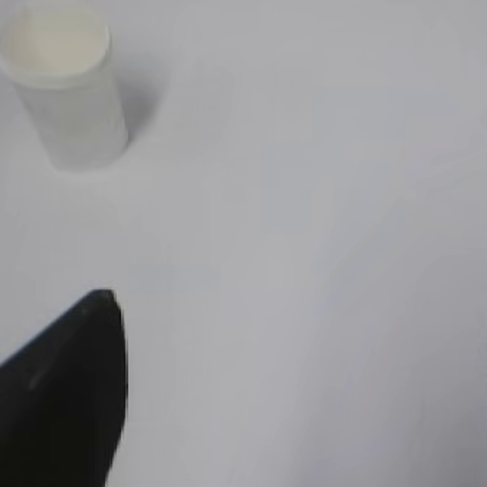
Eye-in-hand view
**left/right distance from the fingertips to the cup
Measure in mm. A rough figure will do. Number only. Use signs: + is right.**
-156

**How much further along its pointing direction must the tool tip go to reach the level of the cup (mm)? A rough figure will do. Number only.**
347

